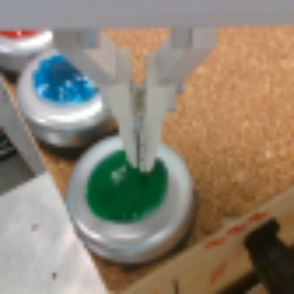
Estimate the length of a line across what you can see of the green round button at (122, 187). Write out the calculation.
Physical span ~ 3.9 cm
Edge pixels: (89, 178), (163, 199)
Apparent span = sqrt((163 - 89)**2 + (199 - 178)**2) = 77 px
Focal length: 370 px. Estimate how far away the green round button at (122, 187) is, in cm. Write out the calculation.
Depth = focal length * physical span / apparent span = 370 * 3.9 / 77 = 18.7 cm
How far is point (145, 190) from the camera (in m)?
0.18
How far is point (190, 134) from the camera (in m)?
0.25
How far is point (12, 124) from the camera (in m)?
1.31
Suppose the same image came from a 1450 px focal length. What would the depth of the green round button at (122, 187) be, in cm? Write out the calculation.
Depth = focal length * physical span / apparent span = 1450 * 3.9 / 77 = 73.4 cm
